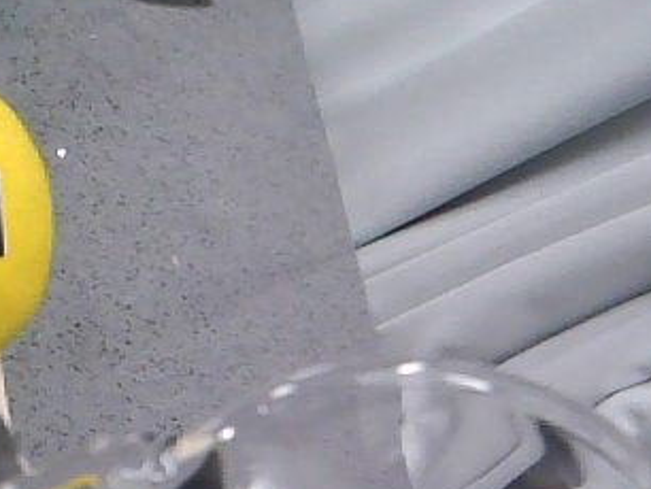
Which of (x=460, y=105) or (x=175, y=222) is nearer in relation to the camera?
(x=175, y=222)

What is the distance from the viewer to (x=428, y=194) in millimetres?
659

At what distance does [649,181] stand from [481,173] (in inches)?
4.45

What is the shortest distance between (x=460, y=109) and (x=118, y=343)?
0.303 metres

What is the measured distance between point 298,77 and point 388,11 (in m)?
0.078

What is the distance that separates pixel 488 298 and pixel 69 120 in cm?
26.3

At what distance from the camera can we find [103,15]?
0.521m

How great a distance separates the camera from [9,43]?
451 mm

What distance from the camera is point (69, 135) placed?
1.515 ft

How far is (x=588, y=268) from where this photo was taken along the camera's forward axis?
58.0cm

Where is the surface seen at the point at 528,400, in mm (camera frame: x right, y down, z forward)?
(21, 16, 103)

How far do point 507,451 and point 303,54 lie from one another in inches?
24.73

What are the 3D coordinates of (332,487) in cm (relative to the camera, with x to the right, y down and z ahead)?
(0.1, 2.6, 11.1)

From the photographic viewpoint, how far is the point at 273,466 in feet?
0.349

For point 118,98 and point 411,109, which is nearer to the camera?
point 118,98

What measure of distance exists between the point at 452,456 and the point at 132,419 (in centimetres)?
33.0

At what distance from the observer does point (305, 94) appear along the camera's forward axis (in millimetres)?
694

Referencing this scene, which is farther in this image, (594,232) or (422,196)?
(422,196)

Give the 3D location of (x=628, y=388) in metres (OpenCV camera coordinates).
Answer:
(0.163, 0.077, 0.544)

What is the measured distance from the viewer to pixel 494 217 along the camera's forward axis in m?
0.634

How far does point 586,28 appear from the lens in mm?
617

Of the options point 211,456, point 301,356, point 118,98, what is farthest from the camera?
point 301,356

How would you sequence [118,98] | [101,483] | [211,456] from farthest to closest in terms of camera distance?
1. [118,98]
2. [101,483]
3. [211,456]
